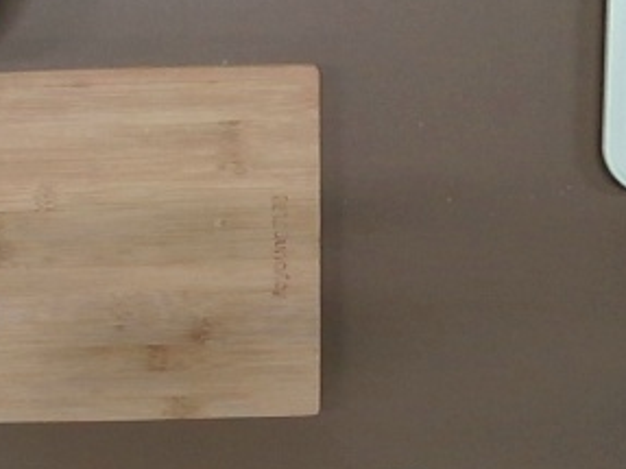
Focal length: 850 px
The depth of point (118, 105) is 52.9 centimetres.
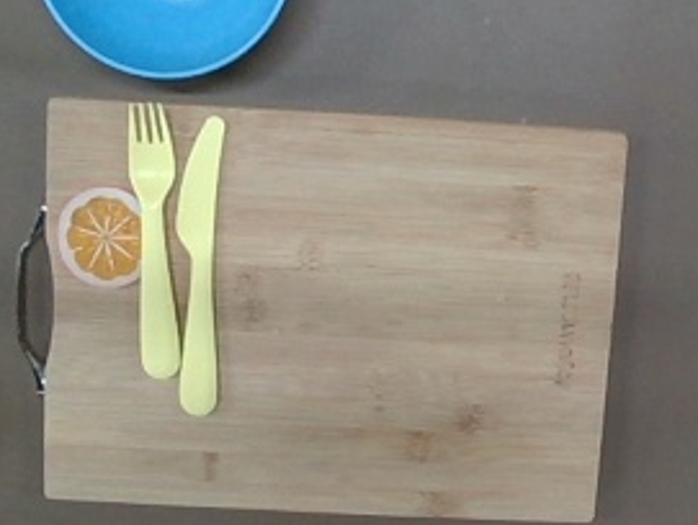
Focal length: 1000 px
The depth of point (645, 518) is 61.7 centimetres.
